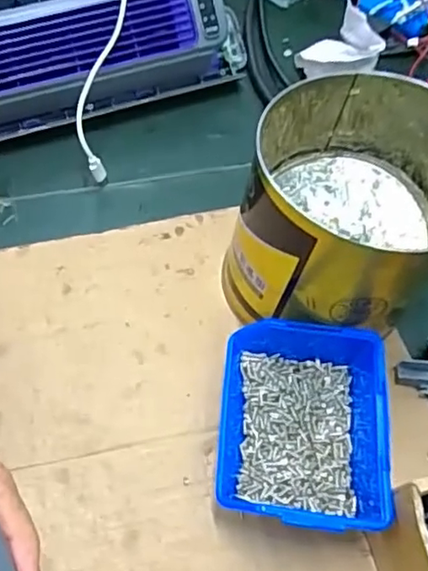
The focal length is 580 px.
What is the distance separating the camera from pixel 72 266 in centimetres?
40.4

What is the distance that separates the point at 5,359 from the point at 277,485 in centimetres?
18.2

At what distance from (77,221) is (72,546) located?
0.231m

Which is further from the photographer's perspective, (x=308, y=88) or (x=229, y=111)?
(x=229, y=111)

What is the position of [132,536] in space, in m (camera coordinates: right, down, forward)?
(-0.046, 0.141, 0.319)

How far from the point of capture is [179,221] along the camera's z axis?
43.2 centimetres

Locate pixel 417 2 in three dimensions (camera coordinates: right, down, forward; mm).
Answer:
(161, -232, 531)

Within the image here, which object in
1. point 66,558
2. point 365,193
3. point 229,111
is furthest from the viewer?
point 229,111

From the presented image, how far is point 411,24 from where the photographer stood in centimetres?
53.1

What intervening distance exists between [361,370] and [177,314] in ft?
0.386

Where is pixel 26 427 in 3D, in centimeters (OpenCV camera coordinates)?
(-11.5, 8.8, 34.0)

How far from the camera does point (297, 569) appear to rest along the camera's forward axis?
1.068 feet

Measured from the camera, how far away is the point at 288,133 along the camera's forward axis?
0.370 meters

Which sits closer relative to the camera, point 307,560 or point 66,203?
point 307,560

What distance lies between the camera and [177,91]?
48.8 centimetres

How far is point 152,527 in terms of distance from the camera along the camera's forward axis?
0.324 metres

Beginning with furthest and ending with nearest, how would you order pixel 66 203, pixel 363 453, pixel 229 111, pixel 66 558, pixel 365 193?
pixel 229 111, pixel 66 203, pixel 365 193, pixel 363 453, pixel 66 558

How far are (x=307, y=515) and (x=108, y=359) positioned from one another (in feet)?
0.492

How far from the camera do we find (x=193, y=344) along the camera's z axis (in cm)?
38.2

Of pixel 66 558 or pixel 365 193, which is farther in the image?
pixel 365 193

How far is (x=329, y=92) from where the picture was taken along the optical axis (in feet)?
1.172

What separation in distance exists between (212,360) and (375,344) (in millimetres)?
95

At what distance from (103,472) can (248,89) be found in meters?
0.343
